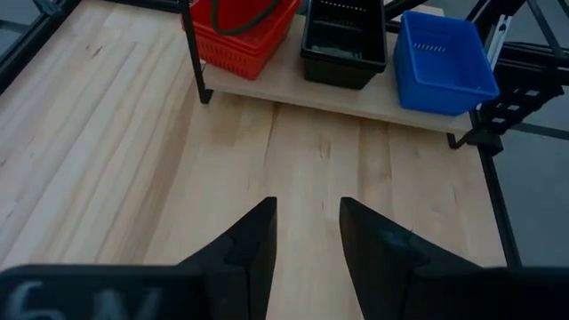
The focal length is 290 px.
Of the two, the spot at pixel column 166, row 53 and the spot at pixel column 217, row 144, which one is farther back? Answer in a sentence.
Looking at the spot at pixel column 166, row 53 and the spot at pixel column 217, row 144, the one further back is the spot at pixel column 166, row 53.

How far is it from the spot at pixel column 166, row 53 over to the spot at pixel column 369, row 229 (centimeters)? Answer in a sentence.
The real-world distance between the spot at pixel column 166, row 53 and the spot at pixel column 369, row 229 is approximately 51.0 cm.

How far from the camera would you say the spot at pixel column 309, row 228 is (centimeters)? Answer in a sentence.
The z-distance from the camera to the spot at pixel column 309, row 228 is 36.7 cm.

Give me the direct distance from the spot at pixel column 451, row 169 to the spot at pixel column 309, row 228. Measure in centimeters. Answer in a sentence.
Taking depth into account, the spot at pixel column 451, row 169 and the spot at pixel column 309, row 228 are 24.6 cm apart.

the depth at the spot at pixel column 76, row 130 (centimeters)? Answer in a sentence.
Seen from the camera, the spot at pixel column 76, row 130 lies at a depth of 39.4 cm.

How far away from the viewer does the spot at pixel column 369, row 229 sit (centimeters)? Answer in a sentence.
In camera coordinates, the spot at pixel column 369, row 229 has a depth of 7.9 cm.

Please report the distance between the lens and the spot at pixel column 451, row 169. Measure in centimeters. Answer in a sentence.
The spot at pixel column 451, row 169 is at a depth of 44.0 cm.

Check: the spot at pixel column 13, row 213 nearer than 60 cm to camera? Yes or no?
yes

